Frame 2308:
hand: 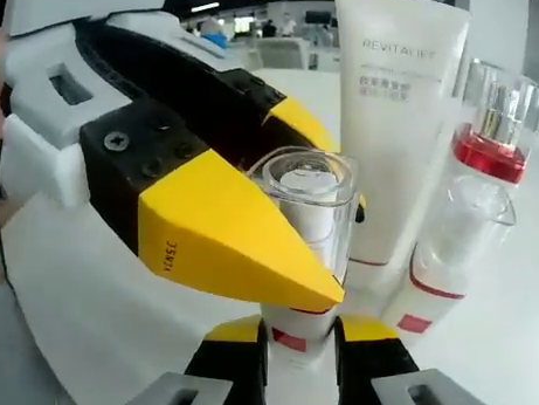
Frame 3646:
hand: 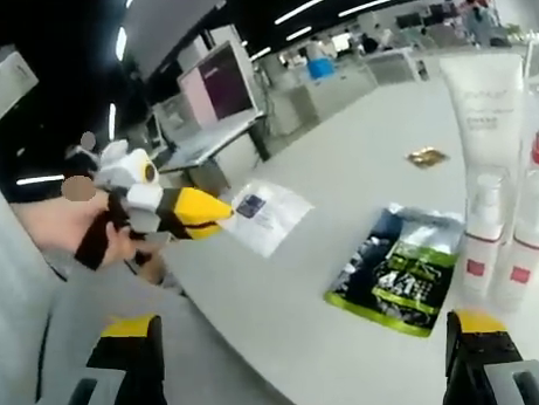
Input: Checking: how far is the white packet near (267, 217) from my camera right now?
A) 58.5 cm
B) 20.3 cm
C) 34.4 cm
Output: B
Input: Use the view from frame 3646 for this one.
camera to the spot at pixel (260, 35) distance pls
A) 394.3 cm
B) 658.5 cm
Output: A
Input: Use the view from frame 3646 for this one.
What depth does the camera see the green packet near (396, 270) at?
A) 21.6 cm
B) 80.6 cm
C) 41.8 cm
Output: A
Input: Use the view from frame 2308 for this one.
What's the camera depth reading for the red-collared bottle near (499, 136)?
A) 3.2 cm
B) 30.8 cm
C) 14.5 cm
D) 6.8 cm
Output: D
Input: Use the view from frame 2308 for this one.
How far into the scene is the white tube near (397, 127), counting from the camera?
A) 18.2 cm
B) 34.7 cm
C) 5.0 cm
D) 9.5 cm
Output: D
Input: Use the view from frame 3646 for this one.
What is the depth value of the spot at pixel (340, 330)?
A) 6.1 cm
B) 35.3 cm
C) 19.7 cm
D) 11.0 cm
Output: C
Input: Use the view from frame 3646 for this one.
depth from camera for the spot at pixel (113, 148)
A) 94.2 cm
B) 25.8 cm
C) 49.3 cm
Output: B
